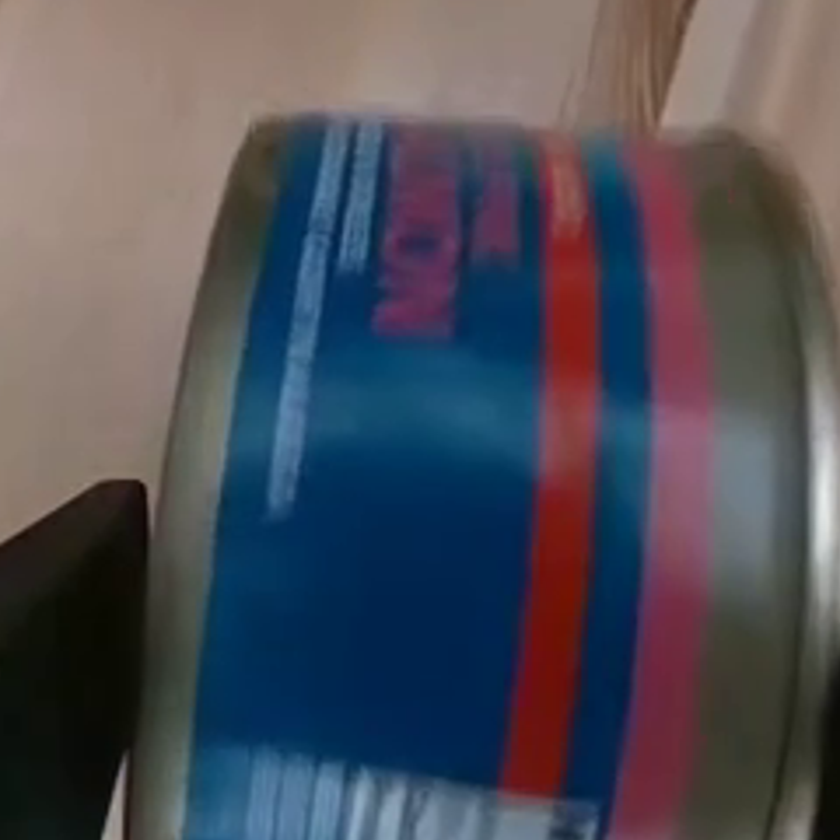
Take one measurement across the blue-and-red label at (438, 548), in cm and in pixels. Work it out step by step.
Actual size ~ 3.1 cm
Edge pixels: (220, 532), (702, 568)
Size in the image = sqrt((702 - 220)**2 + (568 - 532)**2) = 483 px
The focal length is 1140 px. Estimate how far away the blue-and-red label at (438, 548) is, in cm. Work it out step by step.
Depth = focal length * actual size / size in the image = 1140 * 3.1 / 483 = 7.3 cm
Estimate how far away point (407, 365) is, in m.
0.08
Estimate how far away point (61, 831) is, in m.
0.08
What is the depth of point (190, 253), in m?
0.16
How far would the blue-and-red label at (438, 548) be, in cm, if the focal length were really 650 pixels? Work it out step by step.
Depth = focal length * actual size / size in the image = 650 * 3.1 / 483 = 4.2 cm
